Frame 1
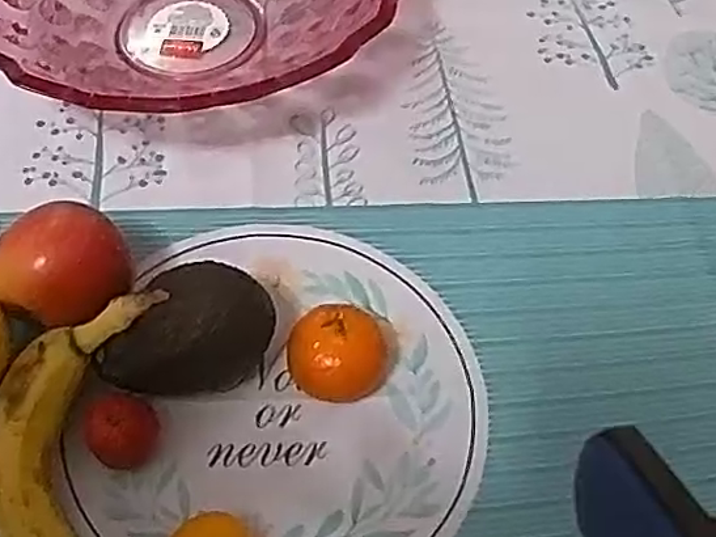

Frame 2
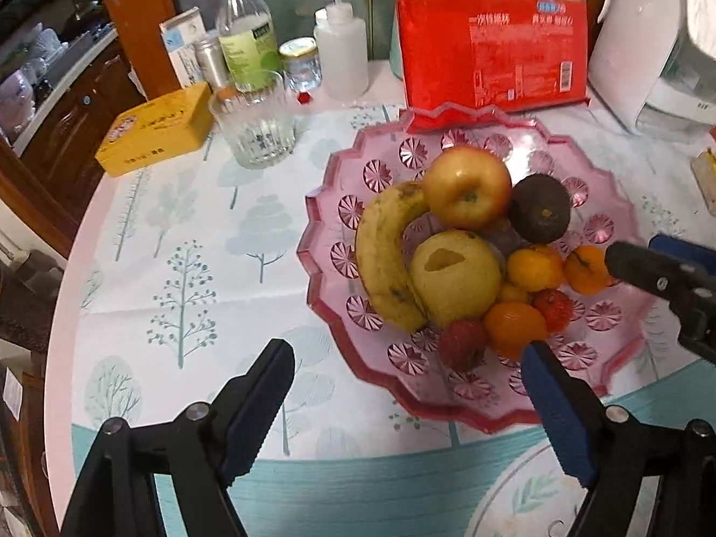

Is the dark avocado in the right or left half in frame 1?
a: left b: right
a
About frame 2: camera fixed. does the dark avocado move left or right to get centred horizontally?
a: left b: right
a
